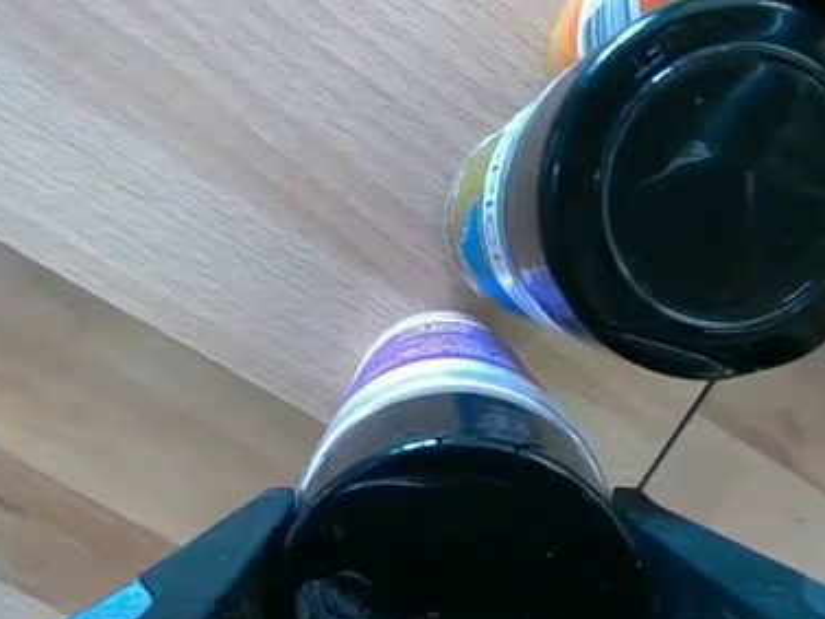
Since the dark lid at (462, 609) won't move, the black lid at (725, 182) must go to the left in the image to meet it.
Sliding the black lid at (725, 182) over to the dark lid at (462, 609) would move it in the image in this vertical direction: down.
